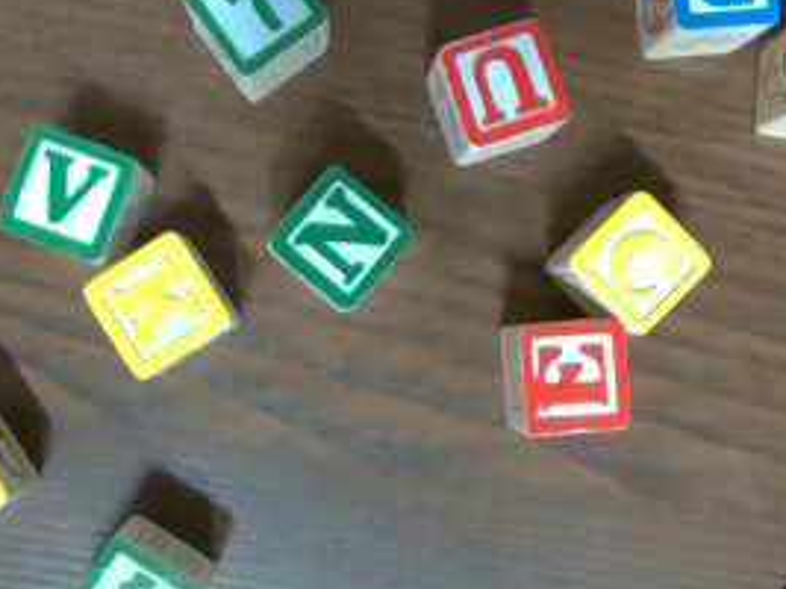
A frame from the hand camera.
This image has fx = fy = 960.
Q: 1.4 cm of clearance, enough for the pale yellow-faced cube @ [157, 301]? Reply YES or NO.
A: NO.
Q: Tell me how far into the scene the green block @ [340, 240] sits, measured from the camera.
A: Approx. 26.0 cm.
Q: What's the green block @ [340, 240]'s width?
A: Approx. 3.0 cm.
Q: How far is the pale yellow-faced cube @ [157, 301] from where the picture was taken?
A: Approx. 25.7 cm.
